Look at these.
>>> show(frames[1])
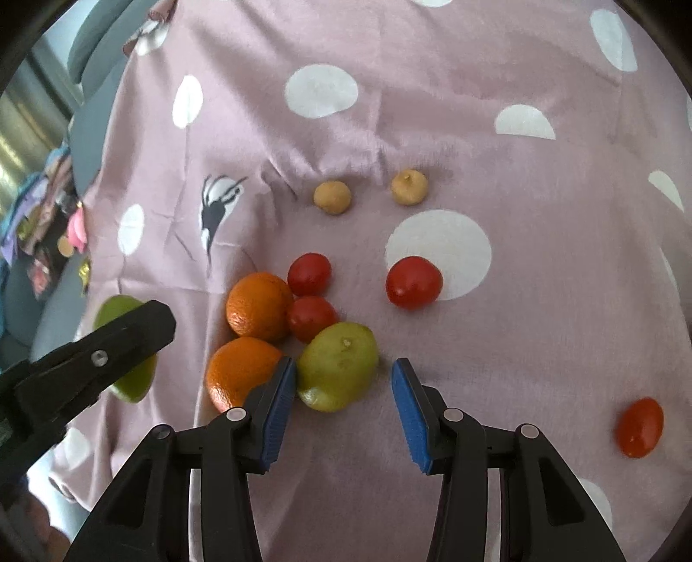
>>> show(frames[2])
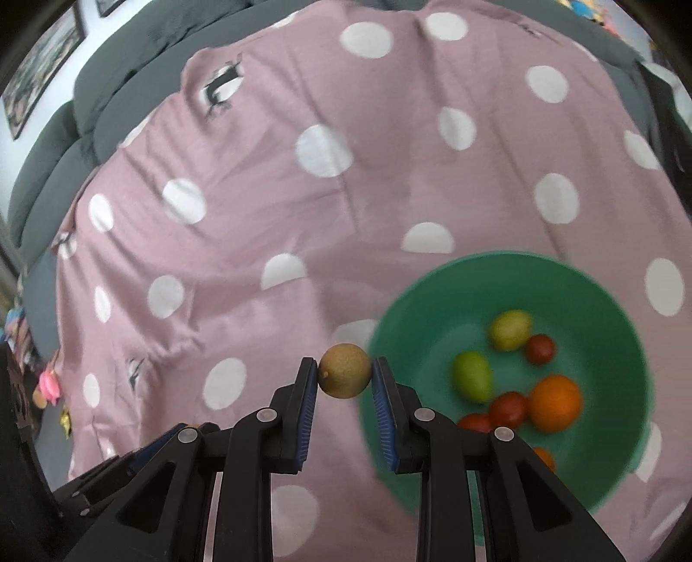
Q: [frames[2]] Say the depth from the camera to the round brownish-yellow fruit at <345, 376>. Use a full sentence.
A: The camera depth at the round brownish-yellow fruit at <345, 376> is 11.0 centimetres.
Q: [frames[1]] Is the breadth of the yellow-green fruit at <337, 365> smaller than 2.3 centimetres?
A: No.
